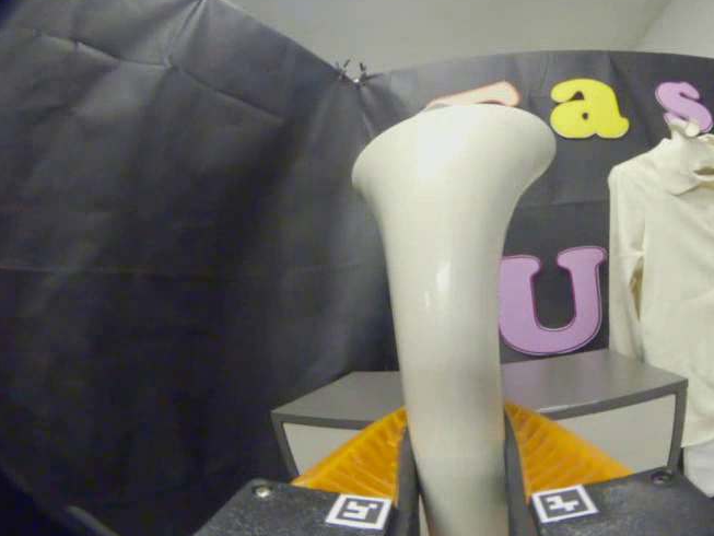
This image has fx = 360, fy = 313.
- Compute the depth of the grey table located at [594, 386] in camera coordinates.
- 35.0 cm.
- depth from camera for the orange basket located at [557, 456]
- 8.2 cm.
- Point [596, 246] is how far from the camera?
- 74.4 cm.
